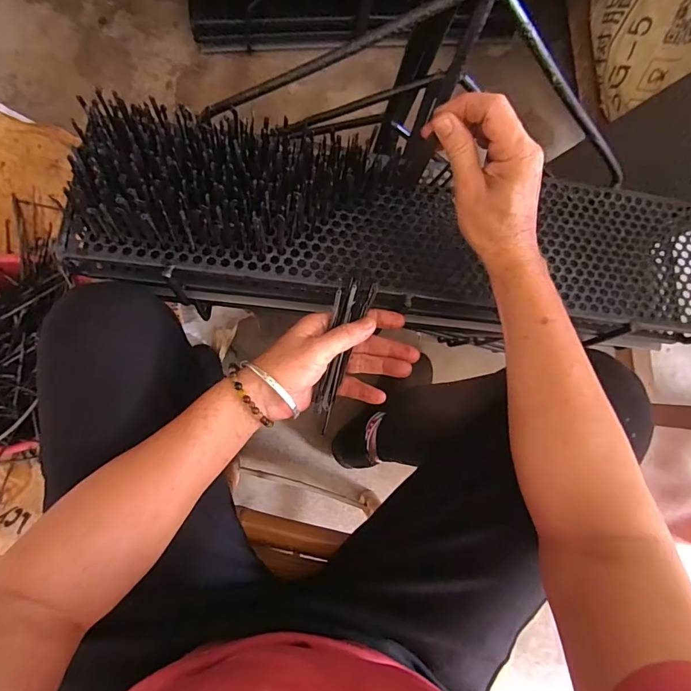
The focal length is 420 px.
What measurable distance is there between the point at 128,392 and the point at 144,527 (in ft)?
0.339

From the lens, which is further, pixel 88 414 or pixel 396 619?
pixel 396 619

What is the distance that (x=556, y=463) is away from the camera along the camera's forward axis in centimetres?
30.3

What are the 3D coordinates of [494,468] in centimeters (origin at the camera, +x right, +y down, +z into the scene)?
(14.3, 12.2, 41.3)

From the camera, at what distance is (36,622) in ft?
0.803

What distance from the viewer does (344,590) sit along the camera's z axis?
420 millimetres

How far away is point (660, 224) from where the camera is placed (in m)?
0.452

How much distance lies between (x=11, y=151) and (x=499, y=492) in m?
0.952

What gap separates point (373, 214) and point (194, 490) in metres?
0.290

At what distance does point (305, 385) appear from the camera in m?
0.332

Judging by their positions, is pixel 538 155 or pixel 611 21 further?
pixel 611 21

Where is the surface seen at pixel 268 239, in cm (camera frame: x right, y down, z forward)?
(-7.0, -9.2, 36.9)

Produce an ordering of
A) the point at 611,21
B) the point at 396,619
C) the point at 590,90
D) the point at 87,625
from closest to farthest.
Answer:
1. the point at 87,625
2. the point at 396,619
3. the point at 611,21
4. the point at 590,90

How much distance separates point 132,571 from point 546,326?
13.98 inches

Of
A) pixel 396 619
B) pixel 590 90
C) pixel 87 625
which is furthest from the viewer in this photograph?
pixel 590 90

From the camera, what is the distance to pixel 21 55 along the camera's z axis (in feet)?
2.539

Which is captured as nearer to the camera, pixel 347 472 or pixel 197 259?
pixel 197 259

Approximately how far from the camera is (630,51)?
725 mm

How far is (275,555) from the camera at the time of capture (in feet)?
1.668

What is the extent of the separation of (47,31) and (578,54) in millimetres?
1028

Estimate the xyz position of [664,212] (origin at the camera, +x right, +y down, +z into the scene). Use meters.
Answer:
(0.328, -0.136, 0.455)

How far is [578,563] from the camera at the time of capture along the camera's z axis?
0.910 ft
